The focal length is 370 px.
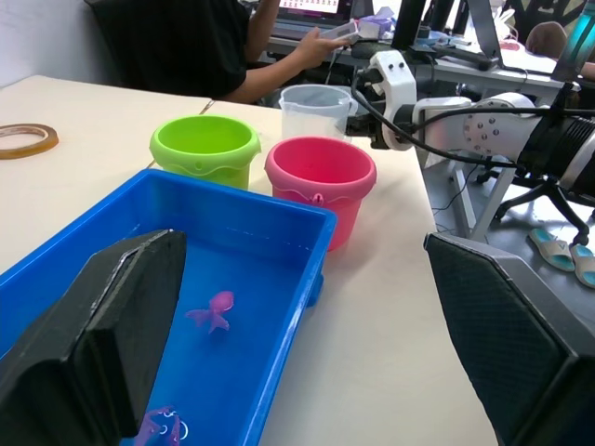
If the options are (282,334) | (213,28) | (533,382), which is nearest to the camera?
(533,382)

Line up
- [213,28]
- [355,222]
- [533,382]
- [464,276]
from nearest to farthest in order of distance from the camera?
[533,382], [464,276], [355,222], [213,28]

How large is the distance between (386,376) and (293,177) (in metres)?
0.19

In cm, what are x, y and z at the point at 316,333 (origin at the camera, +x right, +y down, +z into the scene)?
(1.6, 9.3, 31.2)

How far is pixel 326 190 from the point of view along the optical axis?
1.158ft

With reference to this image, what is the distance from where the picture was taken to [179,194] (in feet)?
1.19

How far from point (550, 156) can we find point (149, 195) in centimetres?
38.6

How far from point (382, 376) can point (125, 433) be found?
25.6 cm

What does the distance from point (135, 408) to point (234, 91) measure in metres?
1.00

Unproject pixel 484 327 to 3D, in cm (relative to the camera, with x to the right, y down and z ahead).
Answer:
(3.7, 2.1, 7.2)

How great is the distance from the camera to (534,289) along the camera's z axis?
0.07 meters

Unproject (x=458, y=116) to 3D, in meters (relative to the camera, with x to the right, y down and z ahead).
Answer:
(0.170, -0.113, 0.385)

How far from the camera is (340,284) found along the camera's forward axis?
1.196 feet

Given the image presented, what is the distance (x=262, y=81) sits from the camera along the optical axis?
1.00 meters

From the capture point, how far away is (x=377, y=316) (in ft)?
1.11

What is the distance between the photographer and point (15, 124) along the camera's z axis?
0.61 meters

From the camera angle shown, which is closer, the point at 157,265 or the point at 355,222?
the point at 157,265

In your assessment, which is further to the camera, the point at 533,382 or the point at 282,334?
the point at 282,334

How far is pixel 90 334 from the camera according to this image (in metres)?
0.06

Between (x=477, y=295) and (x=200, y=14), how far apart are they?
37.53 inches

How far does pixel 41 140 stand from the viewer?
1.860 ft

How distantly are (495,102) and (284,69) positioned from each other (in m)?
0.75
